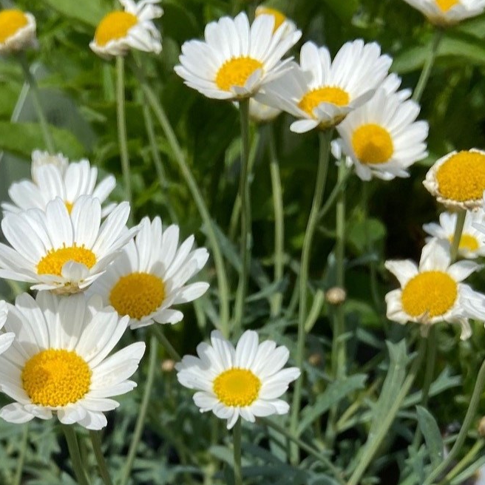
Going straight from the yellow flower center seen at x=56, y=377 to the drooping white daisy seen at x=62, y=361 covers 0.5 centimetres.
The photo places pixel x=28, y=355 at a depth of 30.6 centimetres.
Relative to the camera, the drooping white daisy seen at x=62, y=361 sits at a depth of 30.1 centimetres.
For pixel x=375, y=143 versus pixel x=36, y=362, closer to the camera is pixel x=36, y=362.
